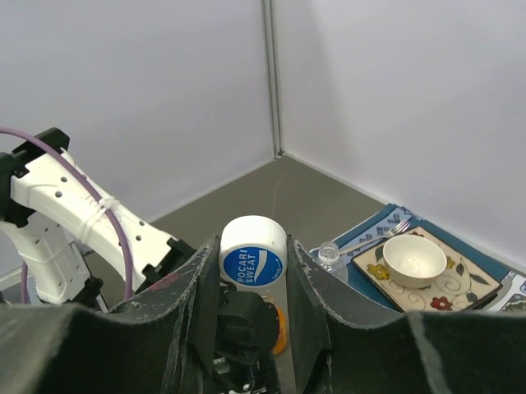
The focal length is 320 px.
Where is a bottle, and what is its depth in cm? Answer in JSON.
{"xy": [329, 258], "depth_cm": 49.2}
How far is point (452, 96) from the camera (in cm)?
66.4
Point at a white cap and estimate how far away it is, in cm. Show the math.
Location: (252, 249)
Edge pixels: (219, 251), (286, 251)
Span in the image = 286 - 219 = 67 px
Real span ≈ 2.7 cm
Depth = focal length × real span / span in the image = 320 × 2.7 / 67 = 12.9 cm
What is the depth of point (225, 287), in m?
0.404
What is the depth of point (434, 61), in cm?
66.2
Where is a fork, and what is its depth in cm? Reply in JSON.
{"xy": [403, 226], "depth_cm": 79.6}
